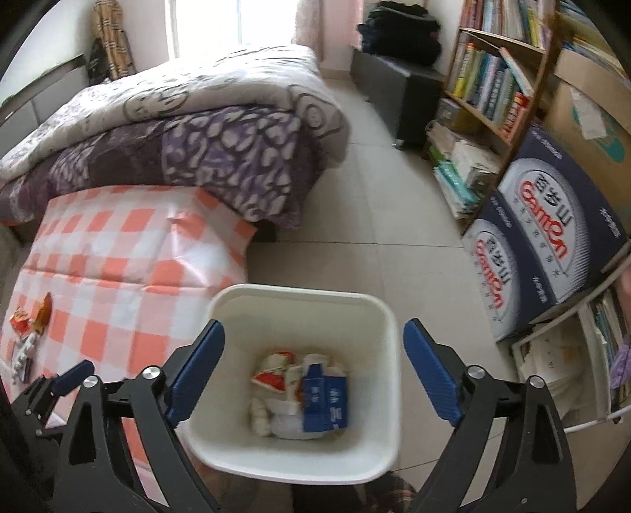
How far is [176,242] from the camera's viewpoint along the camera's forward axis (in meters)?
0.333

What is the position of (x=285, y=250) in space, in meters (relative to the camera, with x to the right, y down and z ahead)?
(-0.081, -0.020, 0.658)

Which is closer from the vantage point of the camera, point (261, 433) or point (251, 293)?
point (251, 293)

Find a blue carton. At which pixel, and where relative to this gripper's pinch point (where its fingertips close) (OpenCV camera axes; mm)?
(325, 399), offset (17, 210, 247)

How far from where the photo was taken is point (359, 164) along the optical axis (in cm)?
93.0

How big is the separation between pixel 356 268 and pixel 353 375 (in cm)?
30.5

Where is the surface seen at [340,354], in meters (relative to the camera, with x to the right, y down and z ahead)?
(0.041, 0.162, 0.385)

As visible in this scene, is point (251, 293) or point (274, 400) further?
point (274, 400)

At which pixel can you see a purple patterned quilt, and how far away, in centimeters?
(205, 134), 38.9 centimeters

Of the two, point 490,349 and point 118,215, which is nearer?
point 118,215

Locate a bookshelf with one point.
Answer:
(497, 79)

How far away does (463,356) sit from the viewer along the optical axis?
497mm

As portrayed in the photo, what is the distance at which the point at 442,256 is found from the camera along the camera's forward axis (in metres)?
0.675

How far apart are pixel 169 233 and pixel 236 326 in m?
0.185

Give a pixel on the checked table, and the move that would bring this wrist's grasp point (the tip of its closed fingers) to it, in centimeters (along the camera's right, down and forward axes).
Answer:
(118, 268), offset (-30.8, -2.0, 15.8)

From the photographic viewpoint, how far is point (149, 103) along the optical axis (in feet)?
1.258

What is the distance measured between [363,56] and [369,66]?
206 mm

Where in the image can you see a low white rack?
[560,367]

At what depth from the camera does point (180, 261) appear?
0.307 metres

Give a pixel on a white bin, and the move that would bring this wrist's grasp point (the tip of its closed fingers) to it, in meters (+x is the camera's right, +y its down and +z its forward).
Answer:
[379,320], offset (0.077, 0.040, 0.157)

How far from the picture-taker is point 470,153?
63.2cm

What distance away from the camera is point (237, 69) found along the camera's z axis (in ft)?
1.433

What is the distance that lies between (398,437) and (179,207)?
0.472 m
